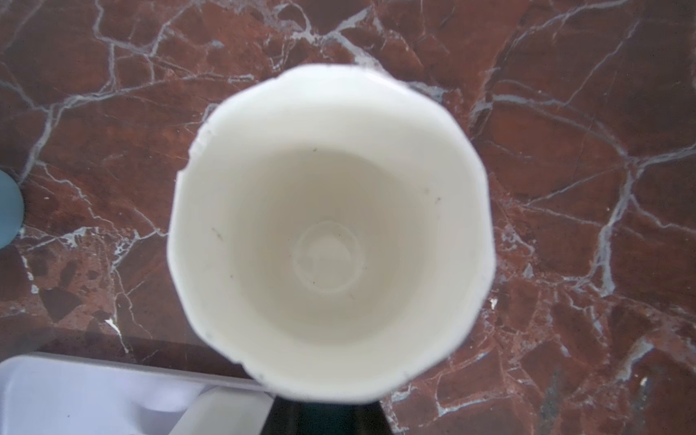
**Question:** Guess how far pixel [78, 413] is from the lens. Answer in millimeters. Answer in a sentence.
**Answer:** The camera sees pixel [78, 413] at a depth of 175 millimeters.

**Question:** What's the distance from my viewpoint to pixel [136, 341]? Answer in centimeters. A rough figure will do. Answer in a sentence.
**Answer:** Pixel [136, 341] sits 18 centimeters from the camera.

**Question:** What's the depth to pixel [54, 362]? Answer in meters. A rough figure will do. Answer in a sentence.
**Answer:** Pixel [54, 362] sits 0.16 meters from the camera.

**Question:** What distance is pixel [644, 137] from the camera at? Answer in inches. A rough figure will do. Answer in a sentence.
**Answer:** The camera is separated from pixel [644, 137] by 8 inches.

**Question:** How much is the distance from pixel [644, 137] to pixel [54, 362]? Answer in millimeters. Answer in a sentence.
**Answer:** The distance separating pixel [644, 137] and pixel [54, 362] is roughly 410 millimeters.

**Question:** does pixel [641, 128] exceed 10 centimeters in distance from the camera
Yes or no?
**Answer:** yes

